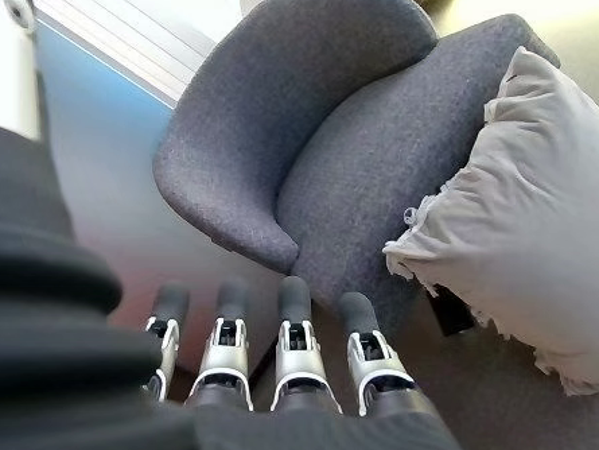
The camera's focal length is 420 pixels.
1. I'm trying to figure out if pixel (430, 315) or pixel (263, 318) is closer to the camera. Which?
Pixel (430, 315), it seems.
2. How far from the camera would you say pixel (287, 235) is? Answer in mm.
1000 mm from the camera.
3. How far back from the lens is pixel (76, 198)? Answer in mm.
1239 mm from the camera.
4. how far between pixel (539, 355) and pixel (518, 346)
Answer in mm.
roughly 67 mm
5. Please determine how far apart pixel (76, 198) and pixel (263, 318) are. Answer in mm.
About 746 mm, straight-line.
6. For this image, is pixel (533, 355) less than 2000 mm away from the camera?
yep
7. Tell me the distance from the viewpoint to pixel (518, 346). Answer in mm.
That's 864 mm.
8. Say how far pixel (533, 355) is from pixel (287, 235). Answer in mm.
Around 512 mm.
